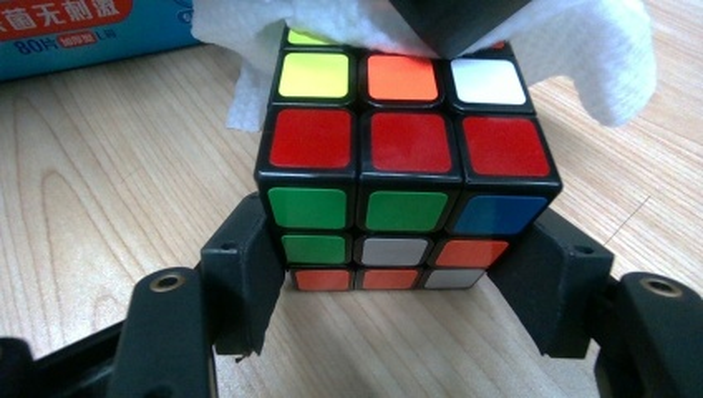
(1) Give the depth of the point at [518, 206] relative to the camera. I need it in mm.
Solution: 62 mm.
(2) Give the depth of the wipe located at [581, 50] relative to the camera. I need it in mm.
Solution: 89 mm.
(3) Give the depth of the point at [421, 296] relative to the camera. I need it in mm.
Solution: 109 mm.
(4) Give the depth of the scrambled puzzle cube located at [397, 156] relative to the camera. I need it in mm.
Solution: 59 mm.
(5) Give the depth of the point at [634, 45] relative to the camera. I need it in mm.
Solution: 84 mm.
